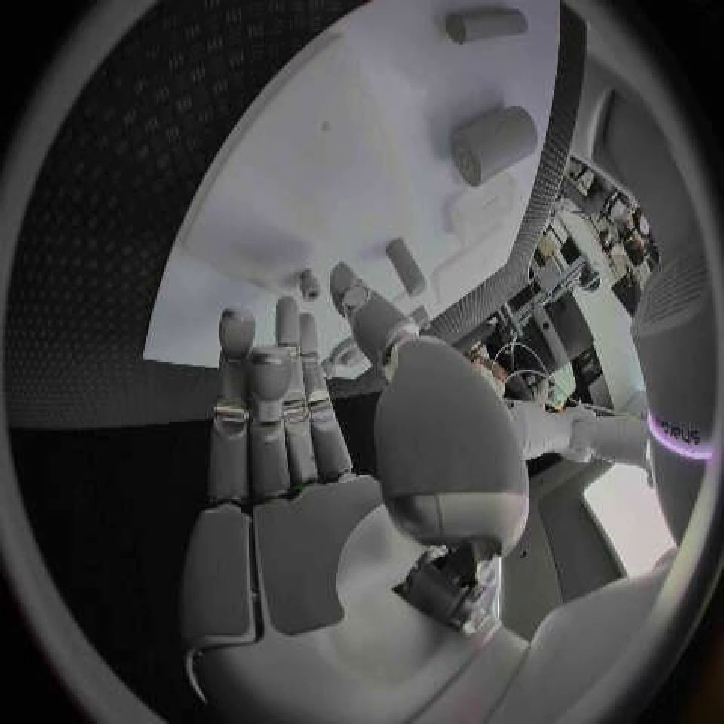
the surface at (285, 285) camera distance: 0.14 m
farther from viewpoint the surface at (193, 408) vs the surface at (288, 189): The surface at (193, 408)
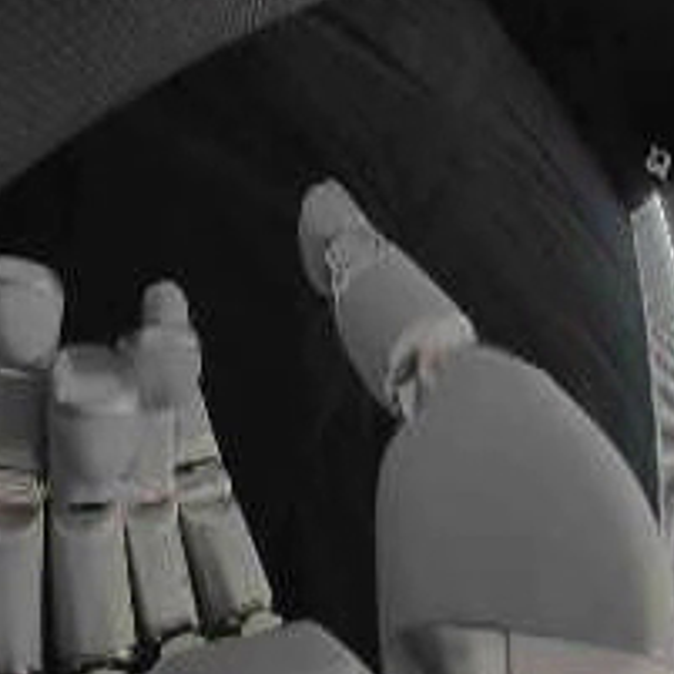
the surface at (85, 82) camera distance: 0.27 m
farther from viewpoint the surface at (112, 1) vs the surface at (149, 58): The surface at (149, 58)
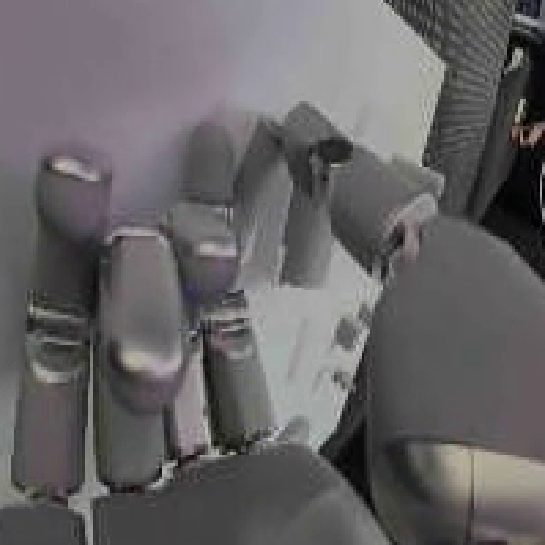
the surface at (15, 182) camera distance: 0.09 m
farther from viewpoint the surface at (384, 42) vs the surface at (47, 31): The surface at (384, 42)
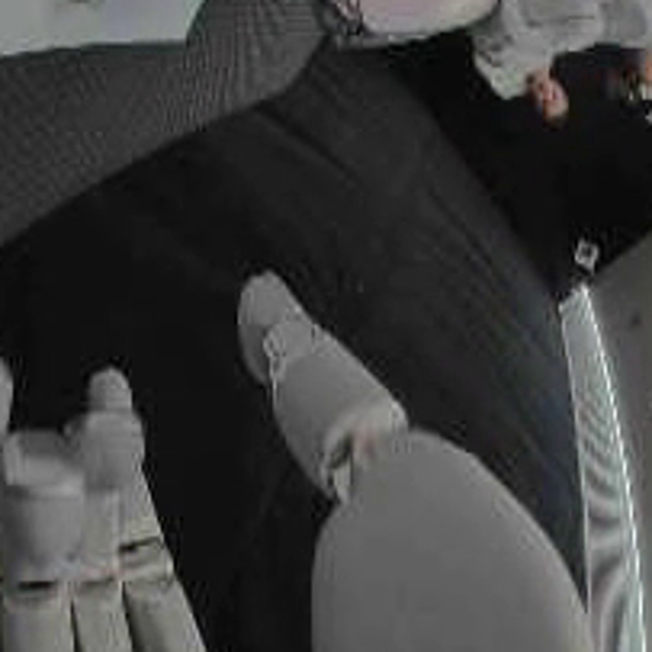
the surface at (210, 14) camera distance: 0.37 m
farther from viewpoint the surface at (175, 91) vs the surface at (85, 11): The surface at (175, 91)
